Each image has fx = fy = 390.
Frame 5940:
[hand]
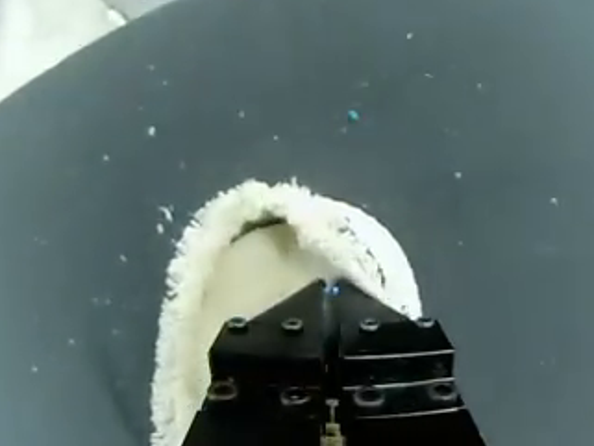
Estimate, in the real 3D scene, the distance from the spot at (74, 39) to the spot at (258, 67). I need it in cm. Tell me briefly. Around 121.7 centimeters, point to point.
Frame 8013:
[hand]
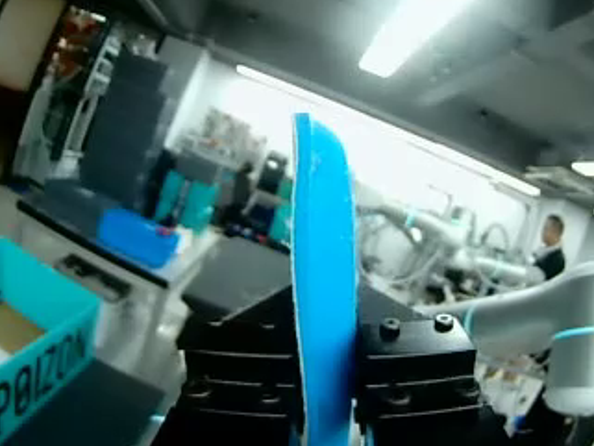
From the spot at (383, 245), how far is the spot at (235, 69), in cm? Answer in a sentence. I'd say 332.8 centimeters.
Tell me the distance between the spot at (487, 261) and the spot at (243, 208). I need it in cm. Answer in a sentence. I'd say 373.2 centimeters.
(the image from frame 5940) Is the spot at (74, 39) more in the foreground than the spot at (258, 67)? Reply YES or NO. NO
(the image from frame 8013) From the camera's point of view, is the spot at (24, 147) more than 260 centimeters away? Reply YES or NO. YES
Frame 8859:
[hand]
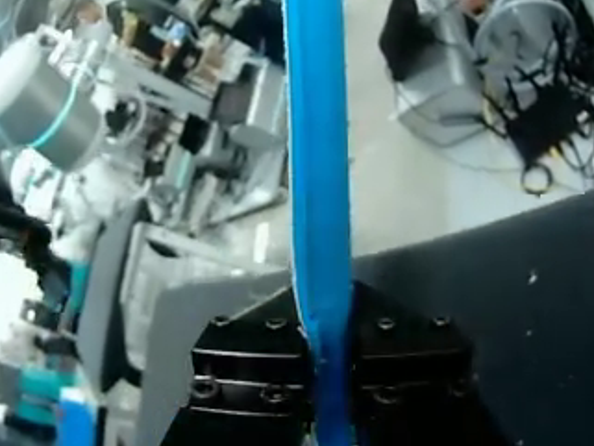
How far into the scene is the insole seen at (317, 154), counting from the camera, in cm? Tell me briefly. Maybe 7.2 centimeters.
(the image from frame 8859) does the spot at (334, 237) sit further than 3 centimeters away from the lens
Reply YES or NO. YES
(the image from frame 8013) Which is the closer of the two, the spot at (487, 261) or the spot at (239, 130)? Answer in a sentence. Pretty sure it's the spot at (487, 261).
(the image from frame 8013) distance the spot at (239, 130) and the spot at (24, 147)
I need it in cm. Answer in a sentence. That's roughly 301.8 centimeters.
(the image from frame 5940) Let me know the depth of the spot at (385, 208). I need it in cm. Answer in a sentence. I'd estimate 14.3 centimeters.
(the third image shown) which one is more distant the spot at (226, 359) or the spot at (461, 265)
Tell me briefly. Looks like the spot at (461, 265).
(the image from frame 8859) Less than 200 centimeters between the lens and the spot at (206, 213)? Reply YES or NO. NO
